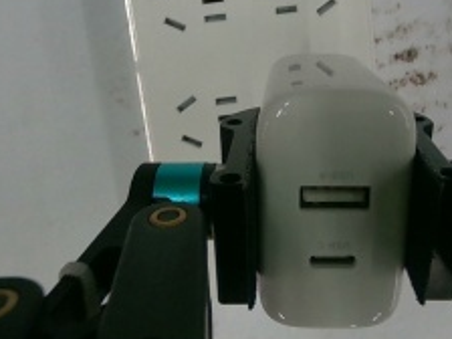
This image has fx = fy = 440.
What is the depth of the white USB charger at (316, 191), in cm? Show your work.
Real size ≈ 2.9 cm
Opposite edges: (261, 191), (408, 191)
Size in the image = 408 − 261 = 147 px
Depth = focal length × real size ÷ size in the image = 440 × 2.9 ÷ 147 = 8.7 cm
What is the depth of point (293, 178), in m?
0.084
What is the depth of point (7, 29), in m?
0.178
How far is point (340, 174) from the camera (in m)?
0.083
